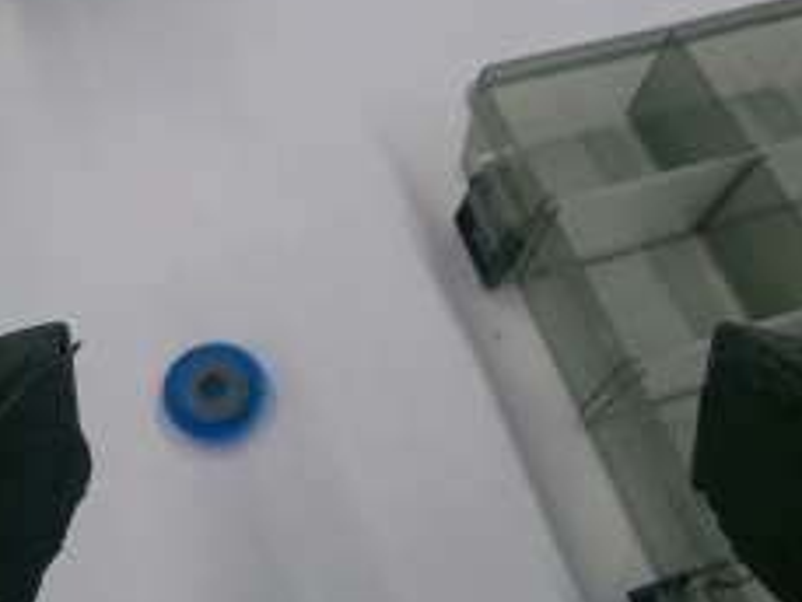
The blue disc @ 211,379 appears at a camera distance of 0.215 m.
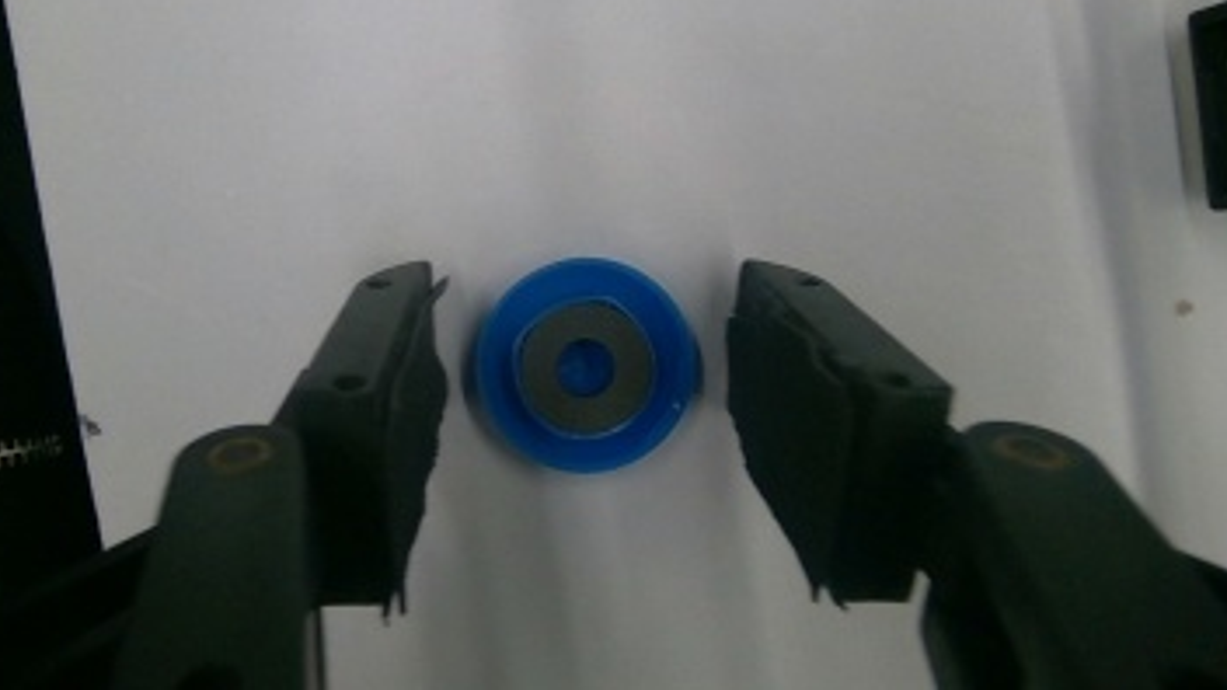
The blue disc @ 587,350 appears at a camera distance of 0.103 m.
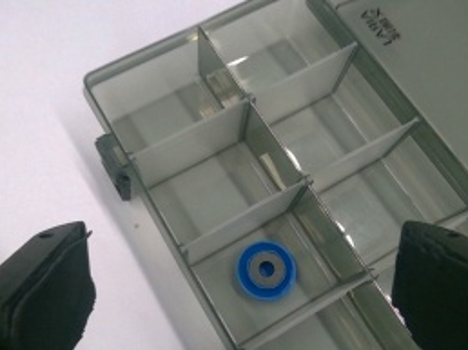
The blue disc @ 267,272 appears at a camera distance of 0.198 m.
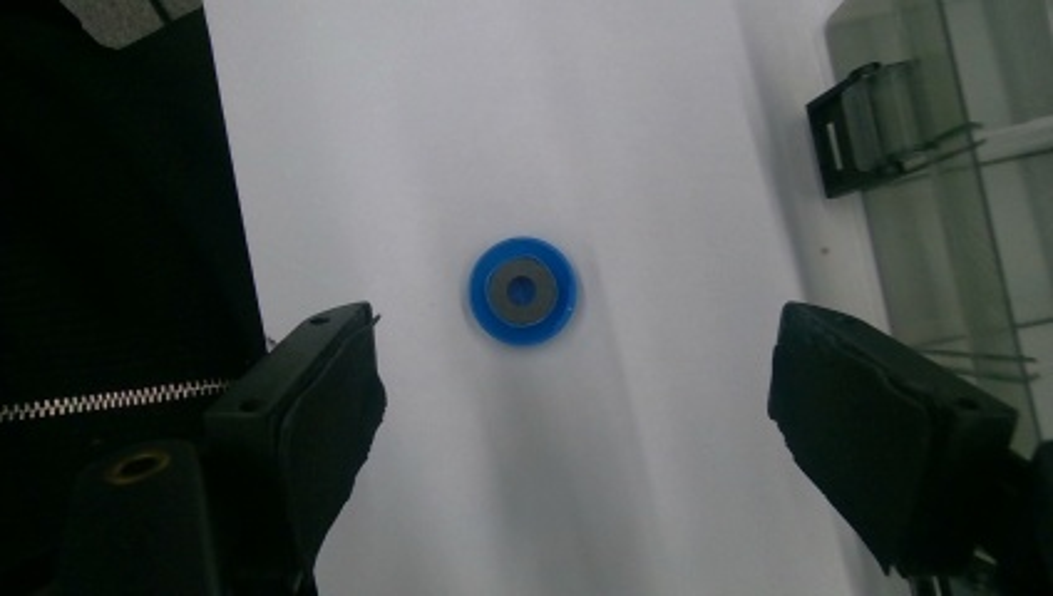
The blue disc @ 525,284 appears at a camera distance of 0.147 m.
